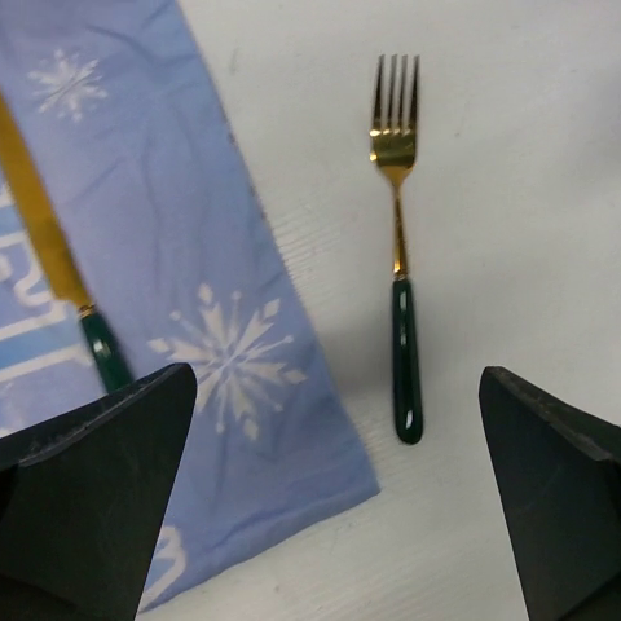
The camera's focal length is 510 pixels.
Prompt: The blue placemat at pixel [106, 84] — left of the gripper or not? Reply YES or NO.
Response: YES

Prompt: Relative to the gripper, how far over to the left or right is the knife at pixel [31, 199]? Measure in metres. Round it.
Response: left by 0.15 m

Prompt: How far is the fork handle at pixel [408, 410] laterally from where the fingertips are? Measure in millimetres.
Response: right by 32 mm

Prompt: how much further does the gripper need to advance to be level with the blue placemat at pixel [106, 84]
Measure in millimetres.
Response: 155 mm

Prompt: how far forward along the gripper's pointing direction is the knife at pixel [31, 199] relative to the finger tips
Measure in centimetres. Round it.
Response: 11 cm

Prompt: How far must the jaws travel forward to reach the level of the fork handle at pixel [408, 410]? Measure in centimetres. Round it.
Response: 4 cm

